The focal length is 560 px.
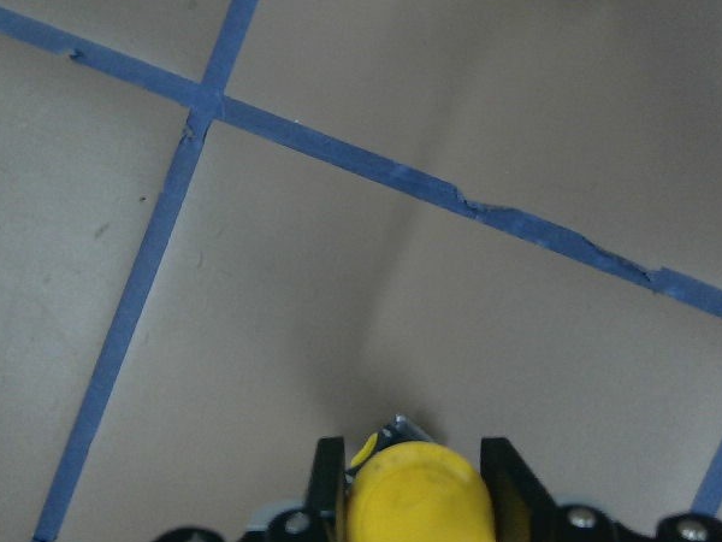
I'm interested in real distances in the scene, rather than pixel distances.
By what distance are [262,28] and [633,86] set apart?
14.4cm

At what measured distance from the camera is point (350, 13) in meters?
0.217

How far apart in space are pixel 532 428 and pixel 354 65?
0.517 ft

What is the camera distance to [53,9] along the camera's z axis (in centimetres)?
22.8

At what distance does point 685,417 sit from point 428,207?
127mm

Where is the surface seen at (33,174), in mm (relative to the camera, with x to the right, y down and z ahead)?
(-135, -40, 233)

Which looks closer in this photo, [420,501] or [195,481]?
[420,501]

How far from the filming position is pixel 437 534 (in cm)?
14.0

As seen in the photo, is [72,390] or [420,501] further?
[72,390]

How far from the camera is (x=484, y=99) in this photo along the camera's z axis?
21.4cm

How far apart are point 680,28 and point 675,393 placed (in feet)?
0.452

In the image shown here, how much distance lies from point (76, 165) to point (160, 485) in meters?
0.136

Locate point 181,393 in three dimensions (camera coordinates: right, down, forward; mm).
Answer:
(-74, 50, 231)

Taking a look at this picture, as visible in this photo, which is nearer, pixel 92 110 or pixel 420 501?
pixel 420 501

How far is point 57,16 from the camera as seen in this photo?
22.8 centimetres

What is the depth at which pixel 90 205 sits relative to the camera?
0.758 feet

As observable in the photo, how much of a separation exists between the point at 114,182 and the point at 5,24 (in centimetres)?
8.0

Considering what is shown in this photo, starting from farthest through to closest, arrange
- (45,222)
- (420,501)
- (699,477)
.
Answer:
(45,222) > (699,477) > (420,501)

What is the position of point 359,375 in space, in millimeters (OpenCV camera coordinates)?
(-1, 42, 224)

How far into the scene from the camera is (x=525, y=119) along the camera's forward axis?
213 millimetres

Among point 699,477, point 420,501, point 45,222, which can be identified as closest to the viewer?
point 420,501

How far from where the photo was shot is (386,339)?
222 millimetres

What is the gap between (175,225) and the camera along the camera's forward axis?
0.748ft
